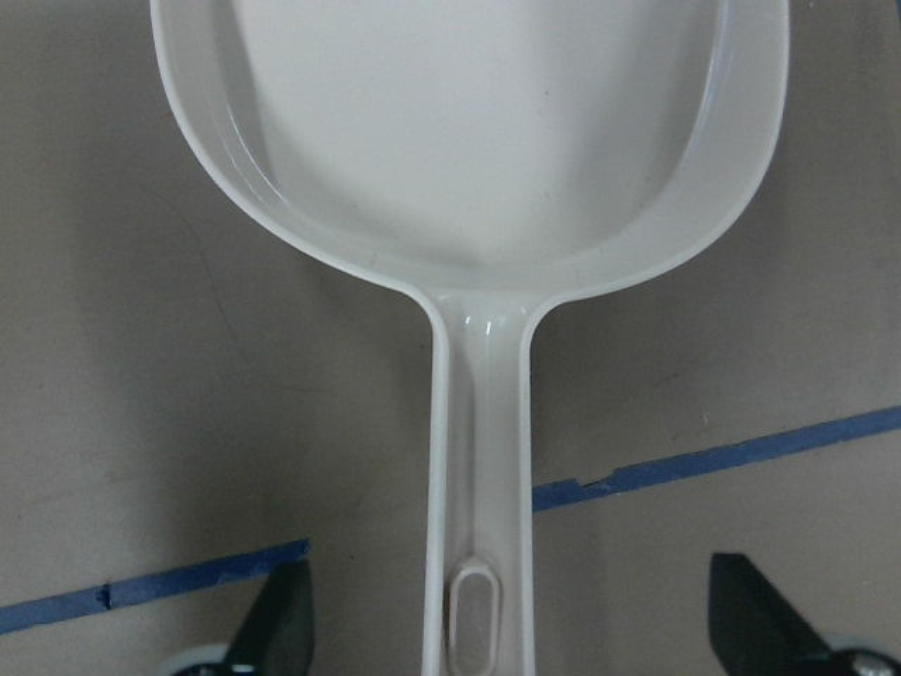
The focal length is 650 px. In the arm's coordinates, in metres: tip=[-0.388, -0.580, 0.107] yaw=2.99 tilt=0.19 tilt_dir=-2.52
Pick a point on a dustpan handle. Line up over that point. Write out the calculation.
Dustpan handle: at (479, 465)
Going straight down, the gripper lands at: (482, 537)
Error right in the image ≈ 0.000 m
Error up in the image ≈ 0.020 m
Image right, in the arm's axes = (cos(yaw), sin(yaw)) = (cos(2.99), sin(2.99)) = (-0.989, 0.151)
Image up, in the arm's axes = (-sin(yaw), cos(yaw)) = (-0.151, -0.989)
Move = error right × image right + error up × image up = 0.000 × (-0.989, 0.151) + 0.020 × (-0.151, -0.989) = (-0.003, -0.020) m
New position = tip + move = (-0.388, -0.580) + (-0.003, -0.020) = (-0.391, -0.600) m
Length of the move = √((-0.003)² + (-0.020)²) = 0.02022 m
Lined up already (within 0.02 m)? 0.02022 ≥ 0.02, so no
